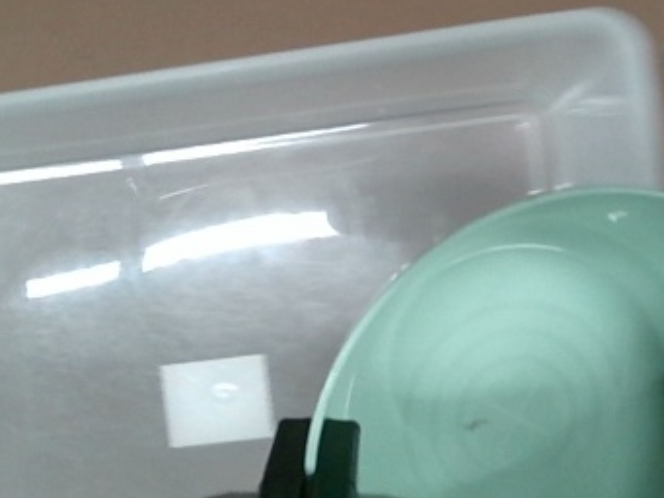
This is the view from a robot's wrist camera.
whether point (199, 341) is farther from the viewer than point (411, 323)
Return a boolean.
True
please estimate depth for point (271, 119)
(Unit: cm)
30
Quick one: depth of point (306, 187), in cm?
32
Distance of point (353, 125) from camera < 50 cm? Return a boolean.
True
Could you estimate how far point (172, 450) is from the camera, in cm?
33
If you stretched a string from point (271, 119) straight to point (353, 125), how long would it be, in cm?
4
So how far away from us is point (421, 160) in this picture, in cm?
31
